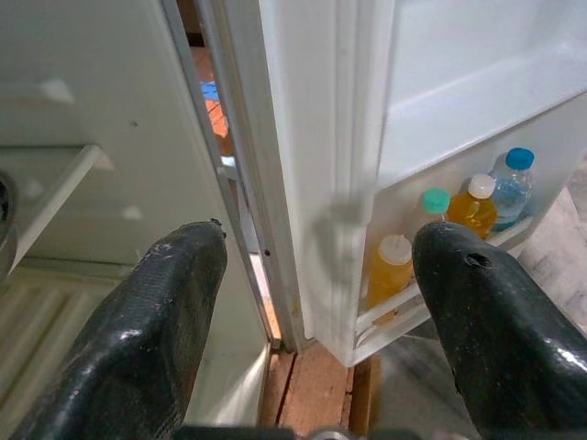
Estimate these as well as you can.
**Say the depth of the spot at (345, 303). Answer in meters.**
The camera is 0.39 m from the spot at (345, 303).

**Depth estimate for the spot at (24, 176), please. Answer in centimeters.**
Estimated at 29 cm.

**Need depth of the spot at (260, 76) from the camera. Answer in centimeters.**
Its depth is about 24 cm.

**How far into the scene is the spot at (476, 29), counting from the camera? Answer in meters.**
It's roughly 0.33 m from the lens.

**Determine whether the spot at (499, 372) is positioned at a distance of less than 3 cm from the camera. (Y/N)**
N

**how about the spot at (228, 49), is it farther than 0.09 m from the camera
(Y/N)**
Y

